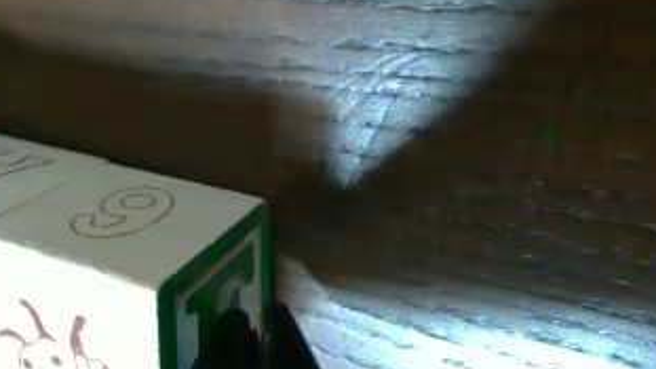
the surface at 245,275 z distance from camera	3.9 in
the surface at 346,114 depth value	3.6 in
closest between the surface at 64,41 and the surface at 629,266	the surface at 629,266
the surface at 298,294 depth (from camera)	4.3 in
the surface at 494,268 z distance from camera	3.6 in
